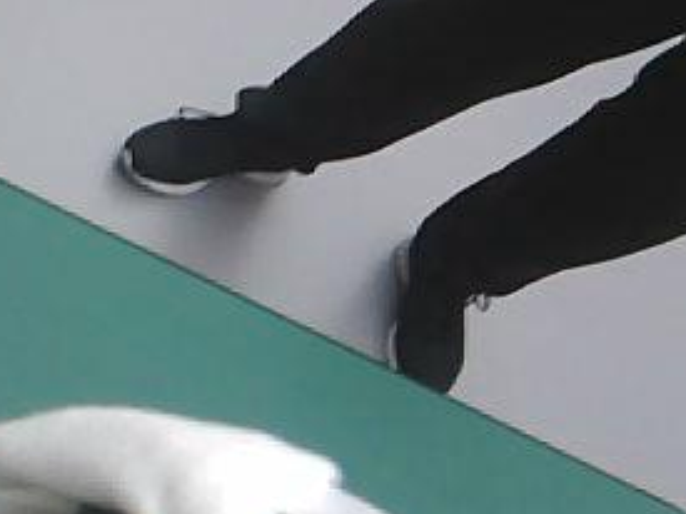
The camera is separated from the spot at 377,467 by 59 cm.
The spot at 407,470 and the spot at 657,303 are 122 cm apart.
Between the spot at 530,233 and the spot at 609,450, the one closer to the camera is the spot at 530,233.
